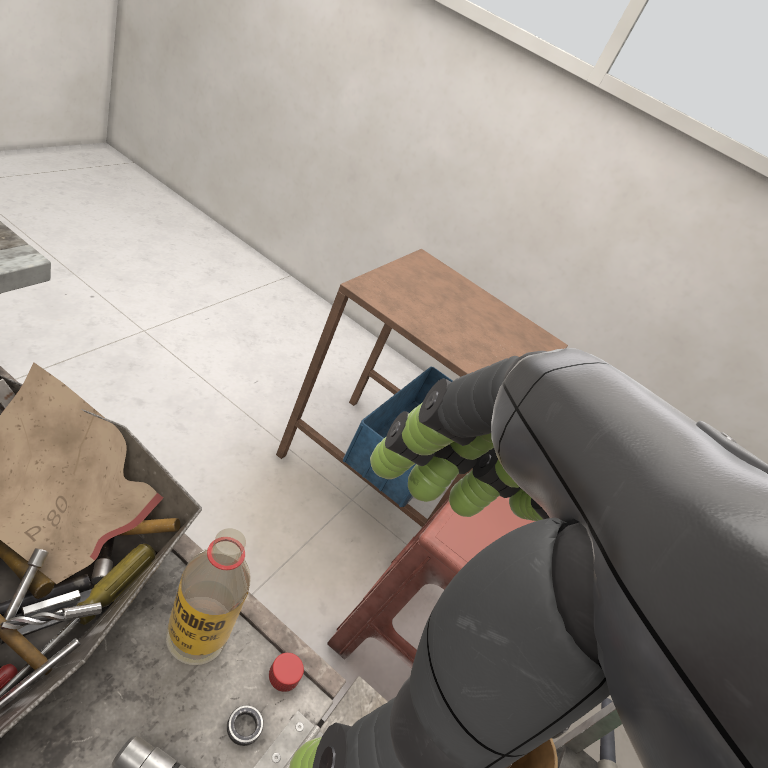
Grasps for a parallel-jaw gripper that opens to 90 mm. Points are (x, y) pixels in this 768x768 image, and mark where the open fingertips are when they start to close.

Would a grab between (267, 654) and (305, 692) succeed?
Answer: Yes

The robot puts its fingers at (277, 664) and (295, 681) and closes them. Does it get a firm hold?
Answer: No

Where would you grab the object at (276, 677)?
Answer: [[262, 659], [307, 689]]

